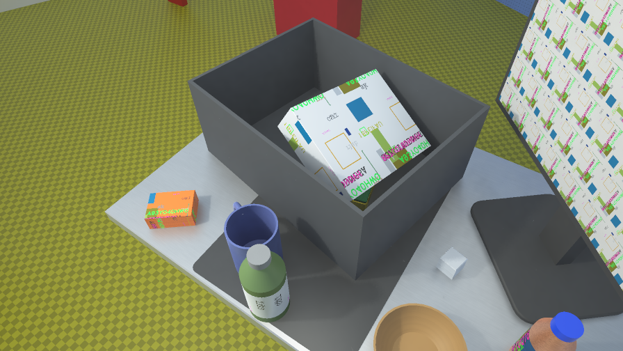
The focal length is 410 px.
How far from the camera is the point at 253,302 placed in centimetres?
55.5

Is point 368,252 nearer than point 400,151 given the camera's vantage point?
Yes

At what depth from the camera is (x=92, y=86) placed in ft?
8.160

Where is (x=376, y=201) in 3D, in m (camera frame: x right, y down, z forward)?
(0.083, 0.033, 0.527)

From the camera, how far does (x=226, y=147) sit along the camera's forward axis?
0.742 m

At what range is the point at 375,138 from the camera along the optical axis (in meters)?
0.686

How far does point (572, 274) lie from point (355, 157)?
0.376 m

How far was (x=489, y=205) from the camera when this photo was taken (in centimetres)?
71.7

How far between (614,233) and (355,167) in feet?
1.127

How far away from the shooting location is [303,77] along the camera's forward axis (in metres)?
0.911

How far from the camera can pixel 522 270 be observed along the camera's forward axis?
635 mm

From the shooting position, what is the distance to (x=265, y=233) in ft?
2.203

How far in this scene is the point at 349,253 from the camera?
600mm

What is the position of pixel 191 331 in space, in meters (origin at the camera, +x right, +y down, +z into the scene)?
(-0.438, 0.570, 1.500)

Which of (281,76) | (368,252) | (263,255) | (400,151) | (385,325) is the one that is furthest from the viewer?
(281,76)

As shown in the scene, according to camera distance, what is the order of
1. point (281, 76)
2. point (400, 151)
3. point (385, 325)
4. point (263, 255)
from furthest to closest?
1. point (281, 76)
2. point (400, 151)
3. point (385, 325)
4. point (263, 255)

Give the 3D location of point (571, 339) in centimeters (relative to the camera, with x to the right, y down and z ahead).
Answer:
(28.7, 18.1, 45.4)

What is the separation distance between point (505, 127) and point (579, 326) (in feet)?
6.278

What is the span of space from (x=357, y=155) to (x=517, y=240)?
0.976ft

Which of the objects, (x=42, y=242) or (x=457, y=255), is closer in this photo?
(x=457, y=255)

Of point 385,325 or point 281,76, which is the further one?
point 281,76

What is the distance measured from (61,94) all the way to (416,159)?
240.1 centimetres

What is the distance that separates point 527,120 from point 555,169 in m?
0.099
